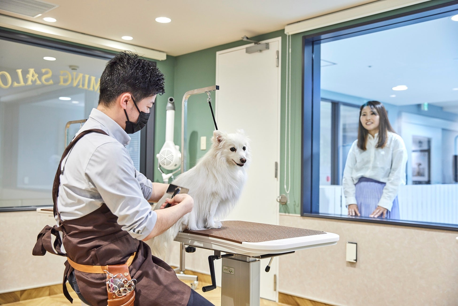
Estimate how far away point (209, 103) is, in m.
2.316
